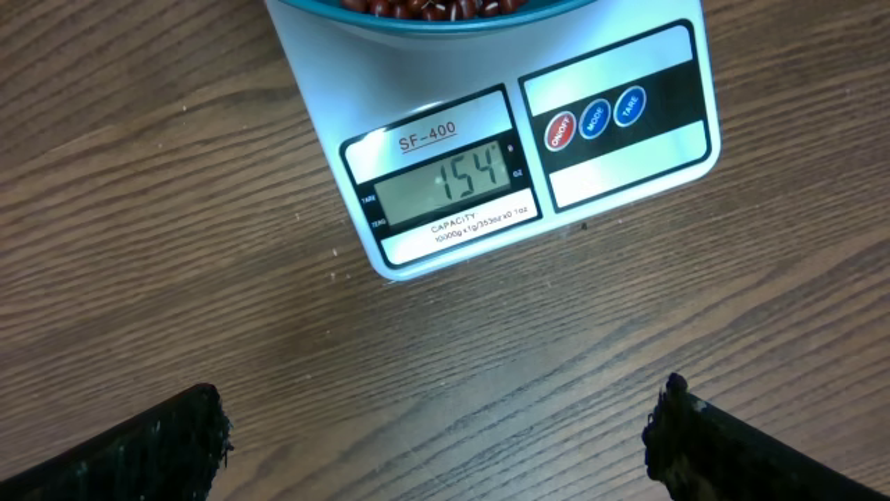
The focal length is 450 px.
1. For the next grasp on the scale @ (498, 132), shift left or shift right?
Right, that's it.
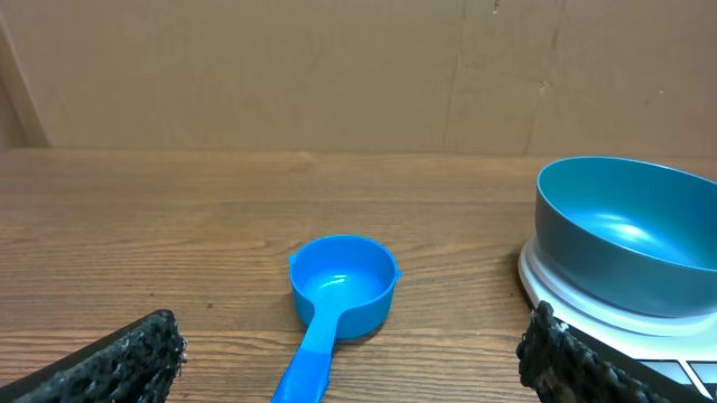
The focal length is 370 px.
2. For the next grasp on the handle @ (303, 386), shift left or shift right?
Left, that's it.
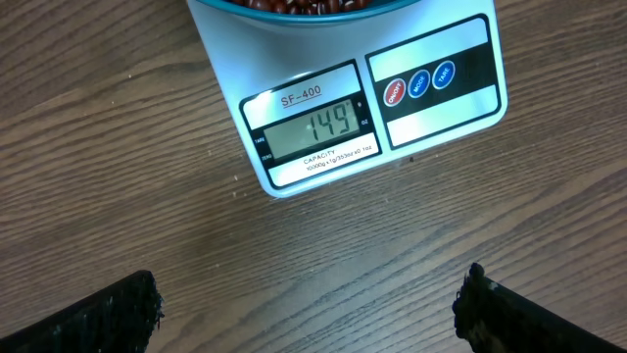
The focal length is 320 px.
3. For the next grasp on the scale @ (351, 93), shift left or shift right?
Right, that's it.
